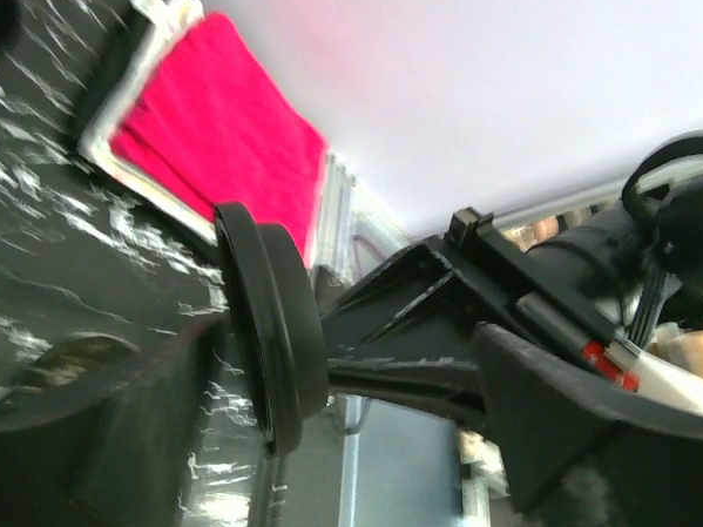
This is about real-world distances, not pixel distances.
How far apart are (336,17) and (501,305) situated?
51.4cm

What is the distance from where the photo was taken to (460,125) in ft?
2.315

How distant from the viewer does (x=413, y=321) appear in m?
0.191

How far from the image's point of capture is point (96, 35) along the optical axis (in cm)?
44.8

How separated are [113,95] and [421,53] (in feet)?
1.266

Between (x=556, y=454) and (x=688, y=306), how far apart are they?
0.644 ft

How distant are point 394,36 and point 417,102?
0.109 meters

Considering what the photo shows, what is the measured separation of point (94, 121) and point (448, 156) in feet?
1.748

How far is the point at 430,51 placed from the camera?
606mm

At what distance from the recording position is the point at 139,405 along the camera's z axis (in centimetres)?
9.6

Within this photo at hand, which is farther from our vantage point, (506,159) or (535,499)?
(506,159)

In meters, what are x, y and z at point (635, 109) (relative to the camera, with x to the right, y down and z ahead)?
(0.418, -0.226, 0.669)

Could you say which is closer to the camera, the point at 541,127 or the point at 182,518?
the point at 182,518

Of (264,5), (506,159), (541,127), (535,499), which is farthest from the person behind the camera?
(506,159)

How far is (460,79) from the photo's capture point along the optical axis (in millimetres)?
639

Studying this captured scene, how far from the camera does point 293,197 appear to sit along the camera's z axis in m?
0.552

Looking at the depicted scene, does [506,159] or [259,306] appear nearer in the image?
[259,306]

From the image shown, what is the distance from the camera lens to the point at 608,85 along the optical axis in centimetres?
63.8

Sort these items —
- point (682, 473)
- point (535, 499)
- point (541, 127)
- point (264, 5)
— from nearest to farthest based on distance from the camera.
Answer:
point (682, 473) → point (535, 499) → point (264, 5) → point (541, 127)

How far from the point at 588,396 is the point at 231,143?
46.7cm

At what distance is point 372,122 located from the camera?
710 millimetres

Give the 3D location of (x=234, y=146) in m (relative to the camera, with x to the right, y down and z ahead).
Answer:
(-0.126, -0.126, 0.492)

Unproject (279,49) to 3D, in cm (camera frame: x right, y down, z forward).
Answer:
(-9.5, -28.4, 61.1)
